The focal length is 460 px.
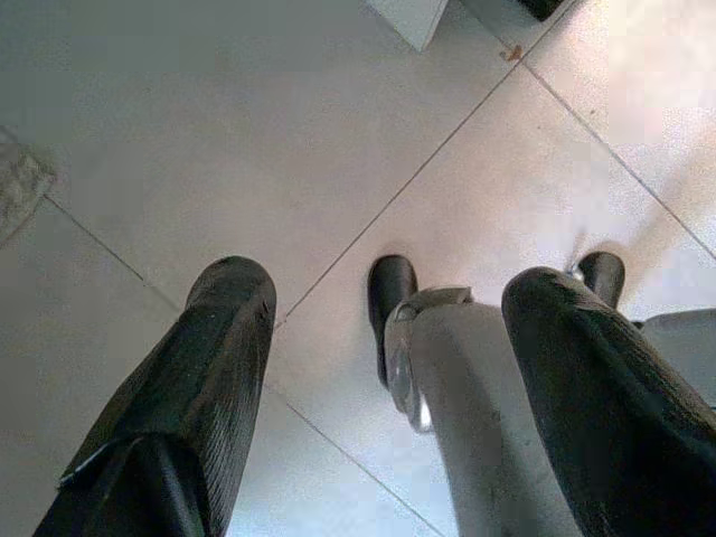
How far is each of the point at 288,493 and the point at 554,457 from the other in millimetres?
660

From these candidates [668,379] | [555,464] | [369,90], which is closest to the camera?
[668,379]

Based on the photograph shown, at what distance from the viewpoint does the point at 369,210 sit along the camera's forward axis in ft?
2.024

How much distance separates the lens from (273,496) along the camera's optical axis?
0.656 meters

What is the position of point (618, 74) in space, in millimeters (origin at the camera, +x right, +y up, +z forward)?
(343, 259, 607)

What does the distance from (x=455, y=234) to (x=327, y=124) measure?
0.226 metres

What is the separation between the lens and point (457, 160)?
2.010 ft

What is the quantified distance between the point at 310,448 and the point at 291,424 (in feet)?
0.145

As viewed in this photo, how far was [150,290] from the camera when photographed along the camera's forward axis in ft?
2.063

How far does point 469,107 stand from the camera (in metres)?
0.606

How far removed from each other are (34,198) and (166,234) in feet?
0.601

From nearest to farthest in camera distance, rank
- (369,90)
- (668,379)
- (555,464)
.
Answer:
(668,379), (555,464), (369,90)

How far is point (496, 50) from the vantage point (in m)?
0.599

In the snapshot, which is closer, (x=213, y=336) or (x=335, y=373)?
(x=213, y=336)

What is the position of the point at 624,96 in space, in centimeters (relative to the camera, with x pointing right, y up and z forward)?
(35.4, 23.0, 61.0)

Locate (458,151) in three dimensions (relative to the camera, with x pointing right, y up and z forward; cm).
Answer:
(12.9, 15.5, 61.2)

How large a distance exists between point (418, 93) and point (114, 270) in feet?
1.569

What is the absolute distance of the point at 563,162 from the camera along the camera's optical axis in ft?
2.028

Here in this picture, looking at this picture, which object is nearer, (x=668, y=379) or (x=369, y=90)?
(x=668, y=379)

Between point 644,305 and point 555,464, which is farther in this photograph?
point 644,305

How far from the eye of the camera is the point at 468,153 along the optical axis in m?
0.612

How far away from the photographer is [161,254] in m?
0.622

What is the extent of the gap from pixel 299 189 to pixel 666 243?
51.4 cm
